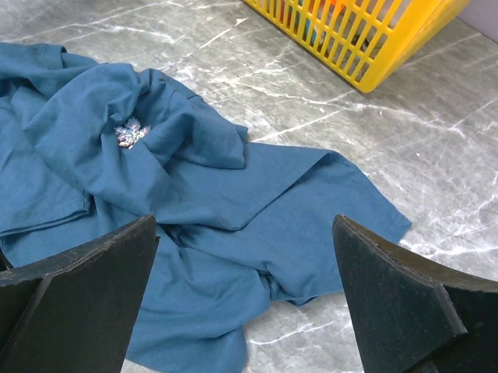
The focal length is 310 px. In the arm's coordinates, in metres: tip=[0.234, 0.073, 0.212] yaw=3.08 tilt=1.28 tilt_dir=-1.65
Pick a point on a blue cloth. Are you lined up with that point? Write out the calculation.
Blue cloth: at (244, 211)
Spot straight below the gripper: (242, 271)
Error right in the image ≈ 0.002 m
Error up in the image ≈ 0.070 m
Image right, in the arm's axes = (cos(yaw), sin(yaw)) = (cos(3.08), sin(3.08)) = (-0.998, 0.062)
Image up, in the arm's axes = (-sin(yaw), cos(yaw)) = (-0.062, -0.998)
Move = error right · image right + error up · image up = 0.002 · (-0.998, 0.062) + 0.070 · (-0.062, -0.998) = (-0.006, -0.070) m
Goal = tip + move = (0.234, 0.073) + (-0.006, -0.070) = (0.228, 0.003) m
Distance to move = √((-0.006)² + (-0.070)²) = 0.070 m
Lined up (within 0.02 m)? 0.070 ≥ 0.02, so no
